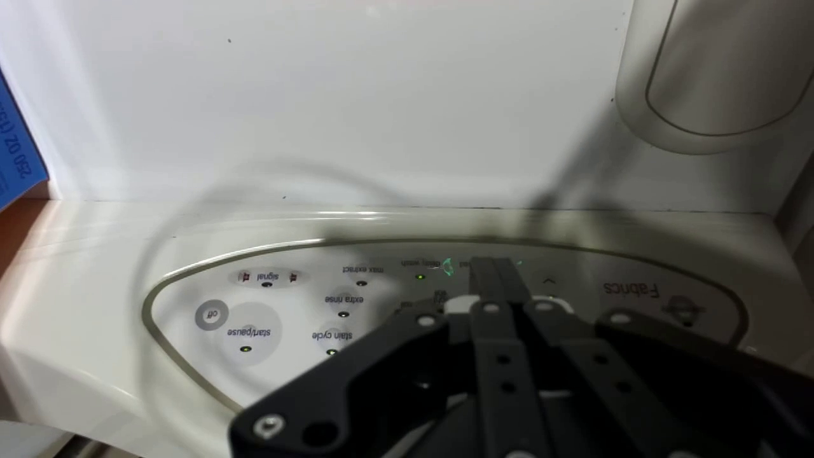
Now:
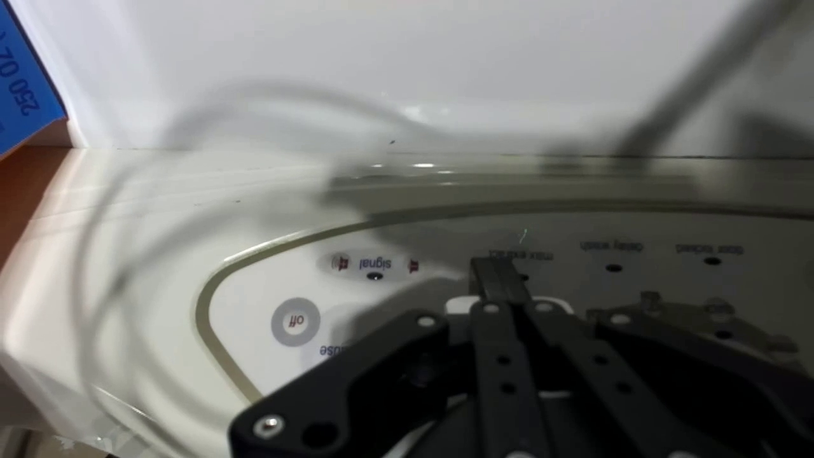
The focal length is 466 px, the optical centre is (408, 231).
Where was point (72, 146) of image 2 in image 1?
[50, 198]
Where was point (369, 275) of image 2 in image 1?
[263, 284]
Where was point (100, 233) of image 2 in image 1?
[73, 259]
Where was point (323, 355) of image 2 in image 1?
[231, 335]
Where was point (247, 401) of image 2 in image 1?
[177, 364]
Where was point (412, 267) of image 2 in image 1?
[292, 278]
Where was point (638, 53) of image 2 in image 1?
[428, 145]
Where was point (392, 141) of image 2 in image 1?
[283, 195]
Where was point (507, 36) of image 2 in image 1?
[349, 134]
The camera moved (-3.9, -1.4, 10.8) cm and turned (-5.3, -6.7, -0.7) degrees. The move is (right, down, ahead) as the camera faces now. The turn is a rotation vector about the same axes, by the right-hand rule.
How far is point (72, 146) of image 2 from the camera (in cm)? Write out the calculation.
In image 1: (50, 198)
Lens distortion: small
Without the rotation = (50, 198) rotated by (5.3, 6.7, 0.7) degrees = (127, 155)
Disparity in x = 127 - 72 = 55 px
Pixels from centre = 127 - 408 = -281 px
Depth = (focal length * move right - pixels from centre * move ahead) / disparity = (466 * (-3.9) - (-281) * 10.8) / 55 = (-1817.4 - (-3034.8)) / 55 = 1217.4 / 55 = 22.1 cm
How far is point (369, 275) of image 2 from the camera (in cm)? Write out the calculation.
In image 1: (263, 284)
Lens distortion: small
Without the rotation = (263, 284) rotated by (5.3, 6.7, 0.7) degrees = (321, 238)
Disparity in x = 321 - 369 = -48 px
Pixels from centre = 321 - 408 = -87 px
Depth = (focal length * move right - pixels from centre * move ahead) / disparity = (466 * (-3.9) - (-87) * 10.8) / (-48) = (-1817.4 - (-939.6)) / (-48) = -877.8 / (-48) = 18.3 cm
